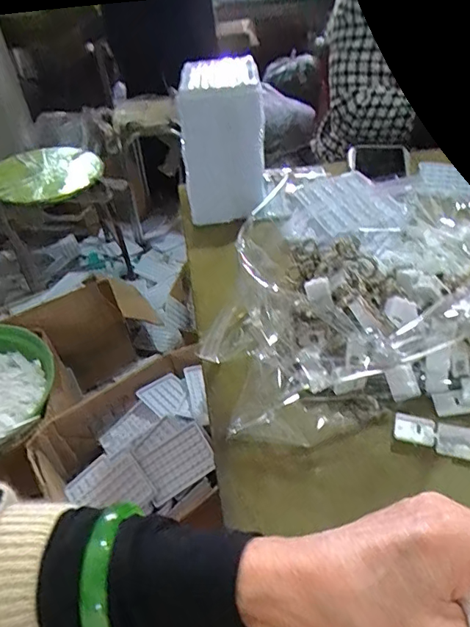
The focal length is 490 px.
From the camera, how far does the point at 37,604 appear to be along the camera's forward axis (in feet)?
0.746

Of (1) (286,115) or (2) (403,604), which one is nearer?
(2) (403,604)

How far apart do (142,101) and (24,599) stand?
180.9cm

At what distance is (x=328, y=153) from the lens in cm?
108.6

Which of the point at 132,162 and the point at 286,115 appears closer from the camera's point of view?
the point at 132,162

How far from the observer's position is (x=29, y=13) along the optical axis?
5.545ft

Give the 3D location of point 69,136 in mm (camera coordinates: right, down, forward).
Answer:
(-607, -648, 1790)

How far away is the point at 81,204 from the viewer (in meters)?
1.519

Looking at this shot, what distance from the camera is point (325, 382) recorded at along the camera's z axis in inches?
15.25

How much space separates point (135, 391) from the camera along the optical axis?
988mm

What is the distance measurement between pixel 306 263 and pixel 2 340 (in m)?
0.887

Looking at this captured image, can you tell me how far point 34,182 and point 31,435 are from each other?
0.861 metres

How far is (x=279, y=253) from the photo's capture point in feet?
1.549

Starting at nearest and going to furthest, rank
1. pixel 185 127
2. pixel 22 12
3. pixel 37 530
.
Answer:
1. pixel 37 530
2. pixel 185 127
3. pixel 22 12

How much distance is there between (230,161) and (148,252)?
1242mm

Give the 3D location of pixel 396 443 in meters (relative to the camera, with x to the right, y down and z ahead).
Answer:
(0.118, 0.094, 0.356)

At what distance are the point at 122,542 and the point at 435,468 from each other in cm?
22.1

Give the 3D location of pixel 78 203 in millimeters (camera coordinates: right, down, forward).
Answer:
(-488, -341, 1518)

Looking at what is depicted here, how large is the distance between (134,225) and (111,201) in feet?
1.039

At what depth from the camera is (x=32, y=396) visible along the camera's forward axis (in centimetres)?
97.5

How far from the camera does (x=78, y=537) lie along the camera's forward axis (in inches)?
9.54

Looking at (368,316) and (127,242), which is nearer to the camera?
(368,316)

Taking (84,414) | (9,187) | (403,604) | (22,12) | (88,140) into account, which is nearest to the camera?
(403,604)
